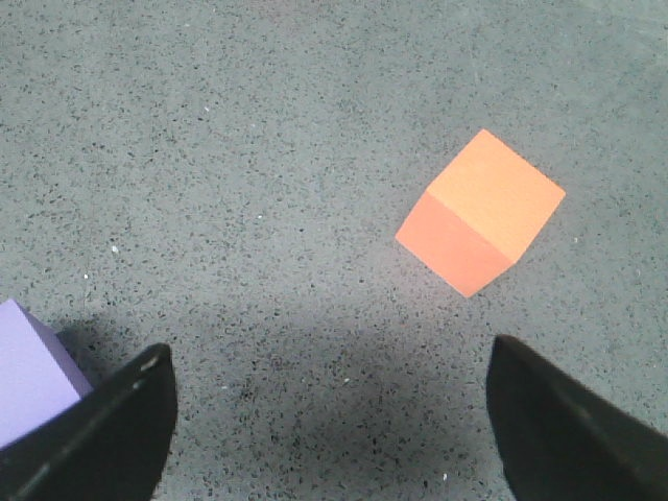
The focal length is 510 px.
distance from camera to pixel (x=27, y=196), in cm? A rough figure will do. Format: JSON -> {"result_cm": 29}
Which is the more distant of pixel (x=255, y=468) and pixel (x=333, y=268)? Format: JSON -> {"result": "pixel (x=333, y=268)"}
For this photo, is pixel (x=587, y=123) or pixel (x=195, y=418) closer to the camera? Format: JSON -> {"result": "pixel (x=195, y=418)"}
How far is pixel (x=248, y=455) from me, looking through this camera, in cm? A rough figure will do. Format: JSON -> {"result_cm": 26}
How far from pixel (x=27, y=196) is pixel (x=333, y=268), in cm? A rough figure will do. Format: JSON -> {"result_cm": 18}
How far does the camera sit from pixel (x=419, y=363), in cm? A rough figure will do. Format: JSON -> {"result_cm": 30}
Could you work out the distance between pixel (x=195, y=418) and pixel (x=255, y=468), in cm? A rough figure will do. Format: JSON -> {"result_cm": 4}
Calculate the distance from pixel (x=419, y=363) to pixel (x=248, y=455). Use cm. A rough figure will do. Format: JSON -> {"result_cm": 11}
